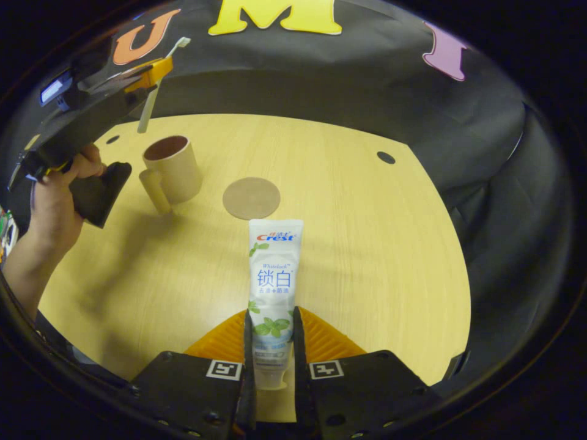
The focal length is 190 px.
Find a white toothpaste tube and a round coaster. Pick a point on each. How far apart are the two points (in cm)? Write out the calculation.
White toothpaste tube: at (274, 234), depth ≈ 15.4 cm
Round coaster: at (252, 196), depth ≈ 30.5 cm
Offset in the image plane ≈ 7.0 cm
Depth offset = 30.5 - 15.4 = 15.1 cm
Distance = √(offset in the image plane² + depth offset²) = √(7.0² + 15.1²) = 16.6 cm
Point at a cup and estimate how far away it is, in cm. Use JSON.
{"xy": [170, 179], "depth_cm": 24.5}
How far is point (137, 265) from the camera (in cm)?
22.2
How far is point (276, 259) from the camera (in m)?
0.143
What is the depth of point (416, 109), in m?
0.365
